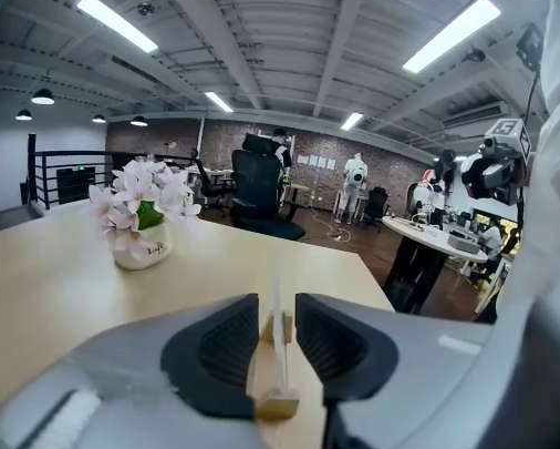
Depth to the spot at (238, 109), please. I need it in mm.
3775 mm, roughly.

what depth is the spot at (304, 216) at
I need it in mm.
Its depth is about 3829 mm.

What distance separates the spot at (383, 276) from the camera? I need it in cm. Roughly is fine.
The camera is 187 cm from the spot at (383, 276).

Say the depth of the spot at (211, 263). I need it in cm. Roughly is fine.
Looks like 35 cm.

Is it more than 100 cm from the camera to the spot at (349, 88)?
yes

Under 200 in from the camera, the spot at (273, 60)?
yes

